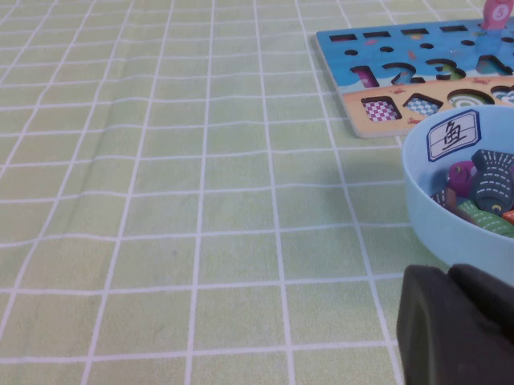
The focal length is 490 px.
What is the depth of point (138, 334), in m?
0.248
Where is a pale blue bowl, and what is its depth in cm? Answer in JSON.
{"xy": [455, 241], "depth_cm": 24.2}
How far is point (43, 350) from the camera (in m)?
0.243
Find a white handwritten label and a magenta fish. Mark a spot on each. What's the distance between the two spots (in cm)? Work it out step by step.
White handwritten label: pixel (458, 132), depth ≈ 30.8 cm
Magenta fish: pixel (461, 172), depth ≈ 30.5 cm
Gap in the image plane ≈ 2.5 cm
Depth gap = 30.8 - 30.5 = 0.3 cm
Total distance = sqrt(gap in the image plane^2 + depth gap^2) = sqrt(2.5^2 + 0.3^2) = 2.5 cm
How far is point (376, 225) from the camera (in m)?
0.296
